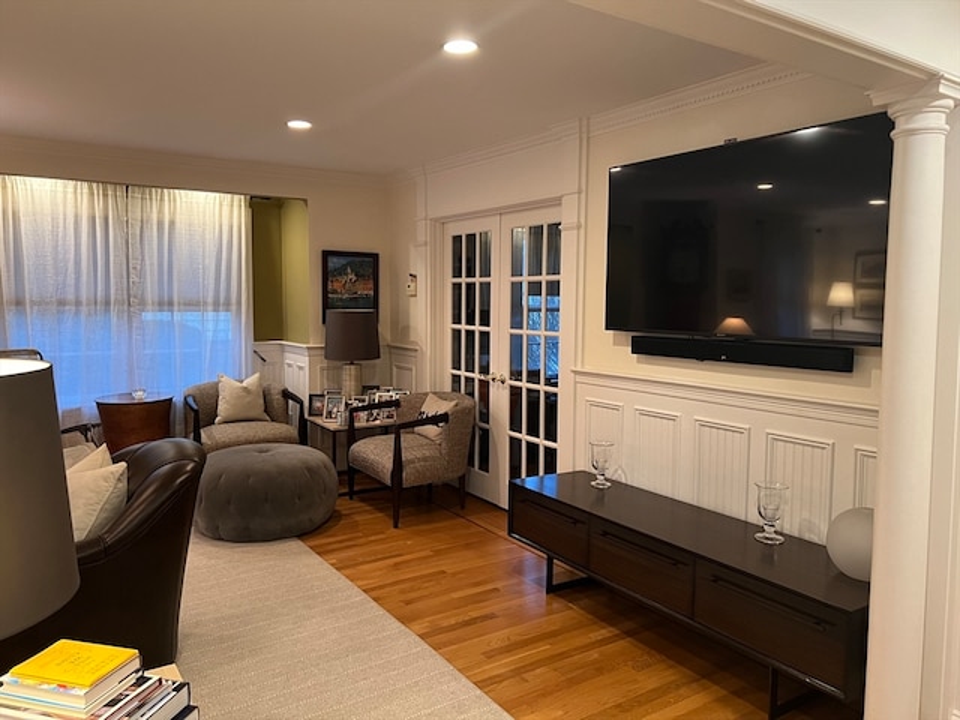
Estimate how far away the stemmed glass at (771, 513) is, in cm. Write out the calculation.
Opposite edges: (771, 482), (769, 545)
Actual span ≈ 24.4 cm
Span in the image = sqrt((771 - 769)^2 + (545 - 482)^2) = 63 px
Focal length ≈ 730 px
Depth = focal length * actual span / span in the image = 730 * 24.4 / 63 = 282.7 cm
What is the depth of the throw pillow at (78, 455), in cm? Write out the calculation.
Opposite edges: (65, 467), (95, 445)
Actual span ≈ 20.1 cm
Span in the image = sqrt((95 - 65)^2 + (467 - 445)^2) = 37 px
Depth = focal length * actual span / span in the image = 730 * 20.1 / 37 = 396.6 cm
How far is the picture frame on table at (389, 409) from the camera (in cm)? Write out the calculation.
Opposite edges: (385, 388), (387, 420)
Actual span ≈ 23.3 cm
Span in the image = sqrt((387 - 385)^2 + (420 - 388)^2) = 32 px
Depth = focal length * actual span / span in the image = 730 * 23.3 / 32 = 531.5 cm
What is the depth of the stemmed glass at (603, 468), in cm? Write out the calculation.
Opposite edges: (602, 440), (602, 489)
Actual span ≈ 24.2 cm
Span in the image = 489 - 440 = 49 px
Depth = focal length * actual span / span in the image = 730 * 24.2 / 49 = 360.5 cm
